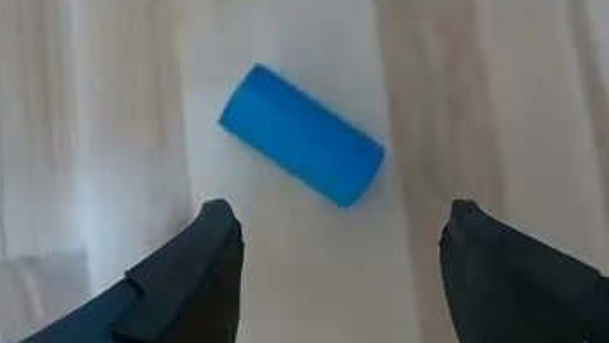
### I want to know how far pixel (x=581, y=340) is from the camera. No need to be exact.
0.07 m, roughly.

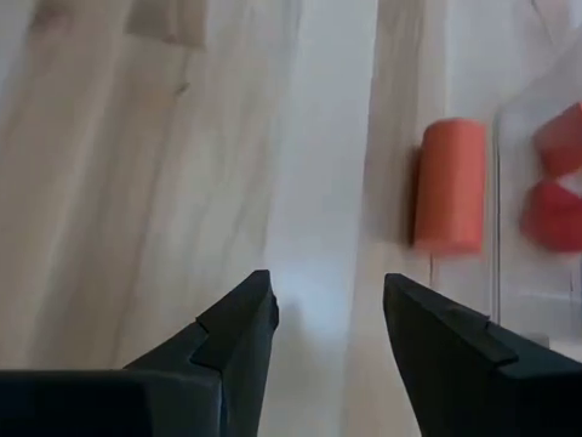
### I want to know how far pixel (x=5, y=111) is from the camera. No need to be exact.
0.18 m, roughly.

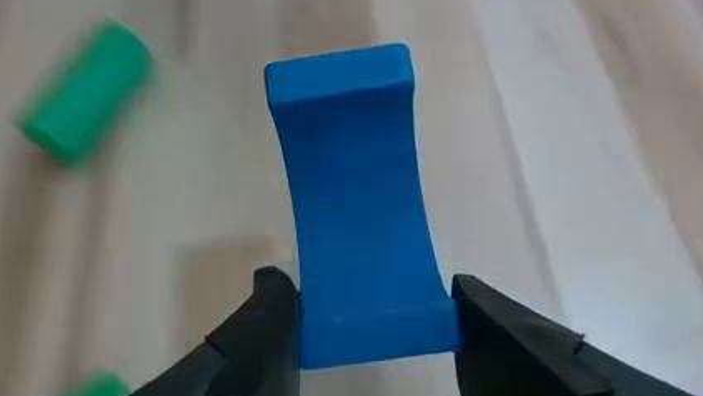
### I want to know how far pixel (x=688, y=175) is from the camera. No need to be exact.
0.19 m, roughly.

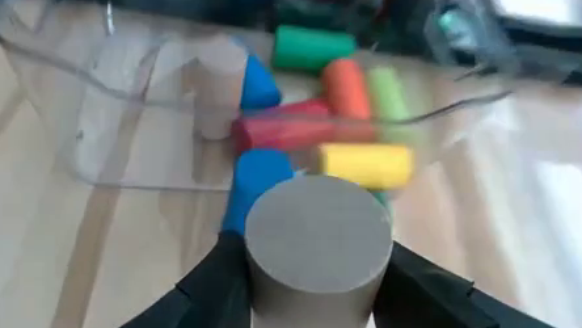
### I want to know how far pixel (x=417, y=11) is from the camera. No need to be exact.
0.38 m, roughly.

